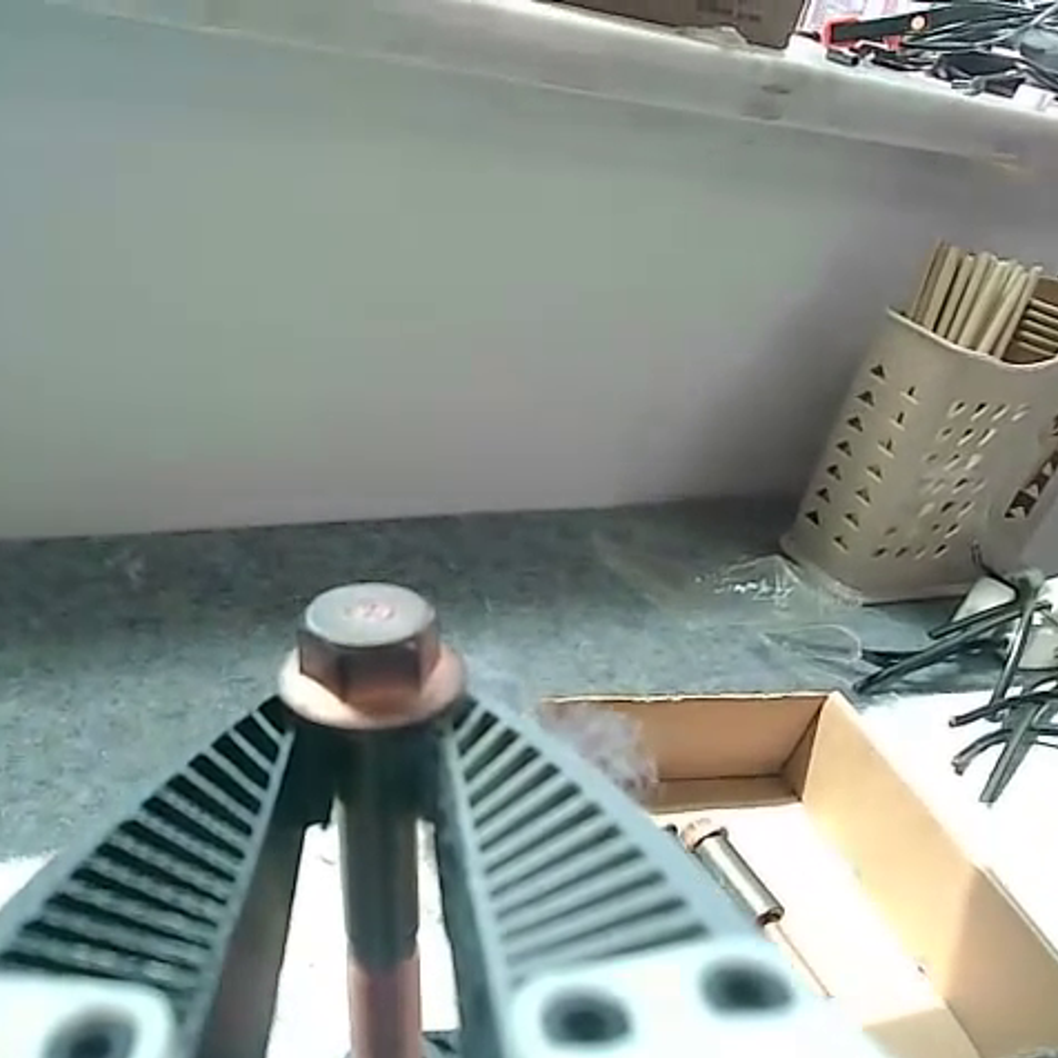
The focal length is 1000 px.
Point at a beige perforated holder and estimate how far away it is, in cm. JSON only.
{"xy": [950, 454], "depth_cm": 55.3}
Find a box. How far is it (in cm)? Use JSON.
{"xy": [921, 945], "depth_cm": 37.4}
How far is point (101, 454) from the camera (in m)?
0.483
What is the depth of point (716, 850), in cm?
38.1
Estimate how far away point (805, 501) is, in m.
0.621
